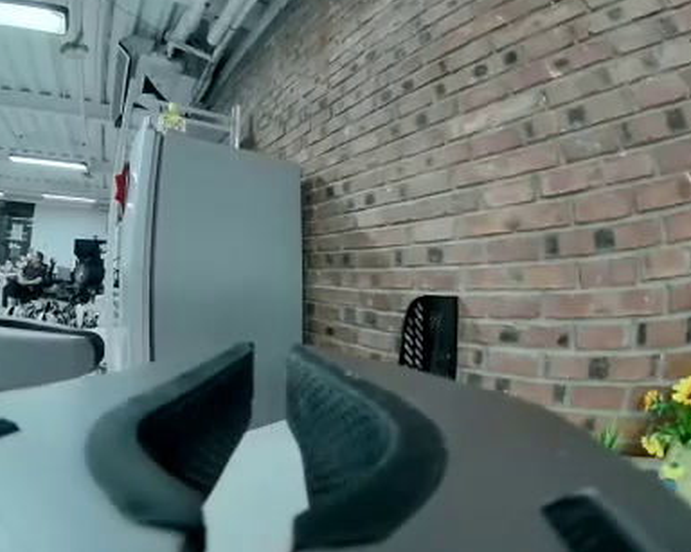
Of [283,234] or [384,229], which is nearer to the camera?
[384,229]

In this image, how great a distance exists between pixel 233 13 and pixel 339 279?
1.47m

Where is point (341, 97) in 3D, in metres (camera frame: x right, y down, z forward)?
(0.012, -0.614, 0.829)

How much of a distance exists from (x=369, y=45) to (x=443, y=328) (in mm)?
874

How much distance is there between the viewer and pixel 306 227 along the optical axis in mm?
1000

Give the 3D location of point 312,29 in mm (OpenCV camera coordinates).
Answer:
(-81, -1055, 877)

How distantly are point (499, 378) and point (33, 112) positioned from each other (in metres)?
3.93

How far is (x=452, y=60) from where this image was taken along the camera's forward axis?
0.57 meters

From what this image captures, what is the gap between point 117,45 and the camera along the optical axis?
39.01 inches

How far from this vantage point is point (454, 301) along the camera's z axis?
2.138 feet

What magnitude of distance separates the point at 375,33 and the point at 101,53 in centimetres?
230.8

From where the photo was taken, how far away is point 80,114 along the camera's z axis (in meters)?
1.58

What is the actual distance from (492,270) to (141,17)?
2.46 meters

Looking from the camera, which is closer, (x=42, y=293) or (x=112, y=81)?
(x=112, y=81)

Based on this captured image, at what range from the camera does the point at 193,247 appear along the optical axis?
63.3cm

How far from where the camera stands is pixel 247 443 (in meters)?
0.55

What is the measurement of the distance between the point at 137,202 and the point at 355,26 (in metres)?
0.95

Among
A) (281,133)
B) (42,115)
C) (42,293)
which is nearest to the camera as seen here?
(281,133)

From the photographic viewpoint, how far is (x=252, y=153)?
751 mm

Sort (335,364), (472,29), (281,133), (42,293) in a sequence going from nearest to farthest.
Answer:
(335,364), (472,29), (281,133), (42,293)

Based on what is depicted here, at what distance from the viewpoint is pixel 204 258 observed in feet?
2.16

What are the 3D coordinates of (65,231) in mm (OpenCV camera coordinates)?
(-3852, -425, 2490)

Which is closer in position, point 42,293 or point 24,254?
point 24,254
